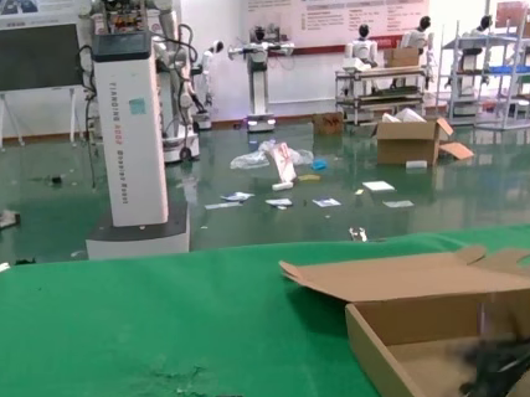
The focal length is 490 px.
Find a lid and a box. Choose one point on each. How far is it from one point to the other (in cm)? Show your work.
Lid: at (464, 271), depth ≈ 59.8 cm
Box: at (395, 58), depth ≈ 556.1 cm
Gap across the image ≈ 282.3 cm
Depth gap = 556.1 − 59.8 = 496.3 cm
Total distance = √(gap across the image² + depth gap²) = √(282.3² + 496.3²) = 571.0 cm
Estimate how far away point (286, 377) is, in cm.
47.5
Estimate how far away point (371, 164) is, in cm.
438.0
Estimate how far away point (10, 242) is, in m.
3.214
